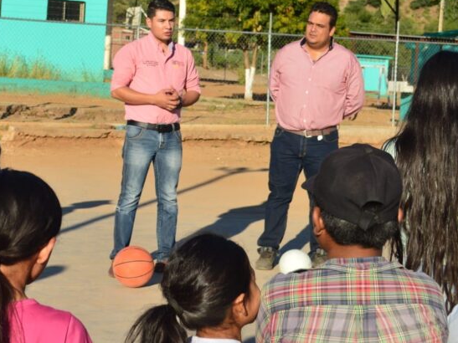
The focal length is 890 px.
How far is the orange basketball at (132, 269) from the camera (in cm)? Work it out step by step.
Opposite edges: (111, 266), (154, 266)
Physical span ≈ 31.1 cm
Span in the image = 154 − 111 = 43 px
Distance = focal length × physical span / span in the image = 890 × 31.1 / 43 = 643.7 cm
